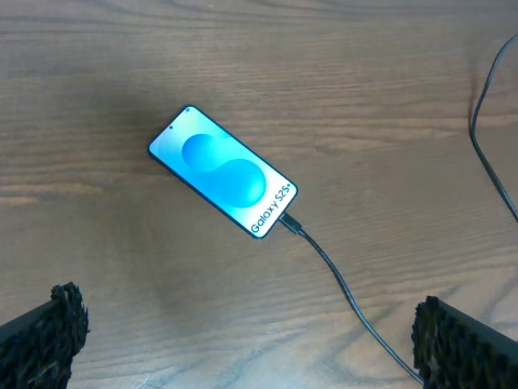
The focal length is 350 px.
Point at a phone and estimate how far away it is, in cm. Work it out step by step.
Pixel: (229, 174)
Opposite edges: (167, 126), (280, 215)
Size in pixels = sqrt((280 - 167)**2 + (215 - 126)**2) = 144 px
Actual size ~ 15.5 cm
Depth = focal length * actual size / size in pixels = 350 * 15.5 / 144 = 37.7 cm
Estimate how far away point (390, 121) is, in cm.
44.5
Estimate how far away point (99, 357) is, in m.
0.31
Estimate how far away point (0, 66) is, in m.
0.38
